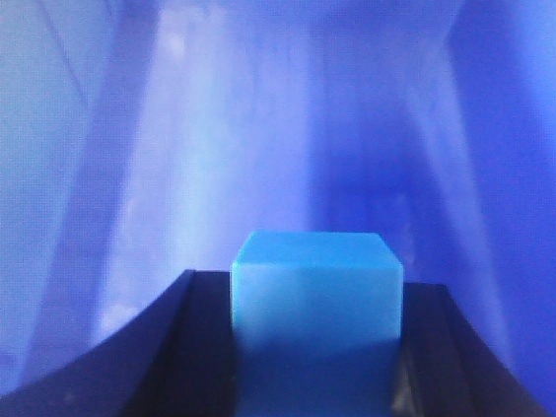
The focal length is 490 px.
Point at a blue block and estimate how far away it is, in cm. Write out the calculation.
Position in the image: (316, 295)
Edge pixels: (233, 325), (399, 327)
Apparent size = sqrt((399 - 233)**2 + (327 - 325)**2) = 166 px
Actual size ~ 3.3 cm
Distance = focal length * actual size / apparent size = 490 * 3.3 / 166 = 9.7 cm
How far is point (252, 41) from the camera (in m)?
0.44
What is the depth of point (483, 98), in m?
0.39
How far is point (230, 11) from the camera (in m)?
0.44
